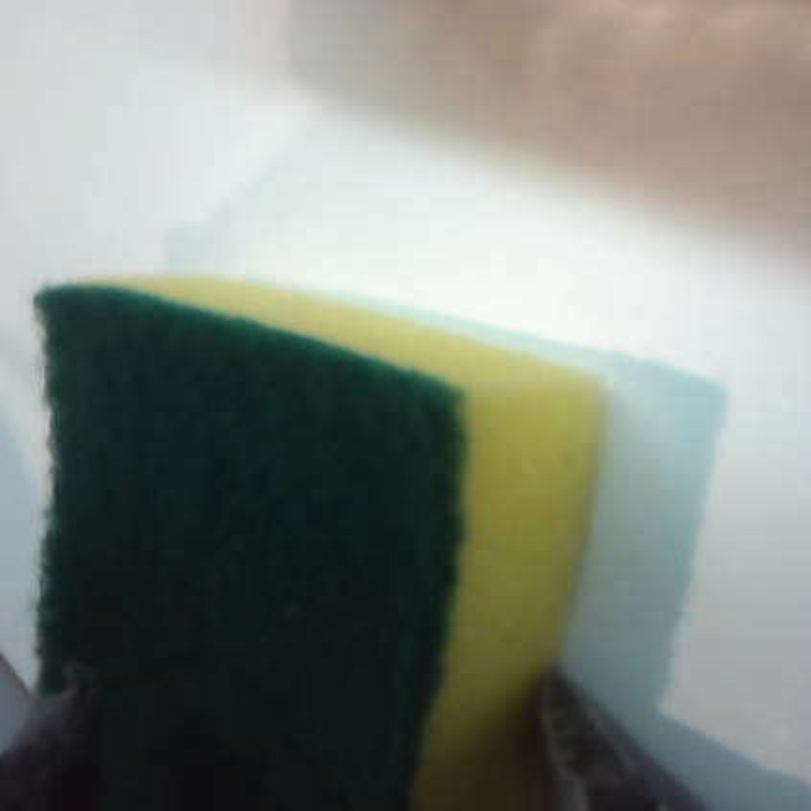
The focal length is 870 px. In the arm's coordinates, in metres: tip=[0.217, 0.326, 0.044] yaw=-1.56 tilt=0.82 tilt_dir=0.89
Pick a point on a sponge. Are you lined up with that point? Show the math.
Sponge: pixel (305, 545)
Going straight down, the gripper lands at: (328, 687)
Error right in the image ≈ 0.002 m
Error up in the image ≈ 0.018 m
Image right, in the arm's axes = (cos(yaw), sin(yaw)) = (cos(-1.56), sin(-1.56)) = (0.011, -1.000)
Image up, in the arm's axes = (-sin(yaw), cos(yaw)) = (1.000, 0.011)
Move = error right × image right + error up × image up = 0.002 × (0.011, -1.000) + 0.018 × (1.000, 0.011) = (0.018, -0.002) m
Target = tip + move = (0.217, 0.326) + (0.018, -0.002) = (0.235, 0.324) m
Length of the move = √(0.018² + (-0.002)²) = 0.018 m
Lined up (within 0.02 m)? 0.018 < 0.02, so yes
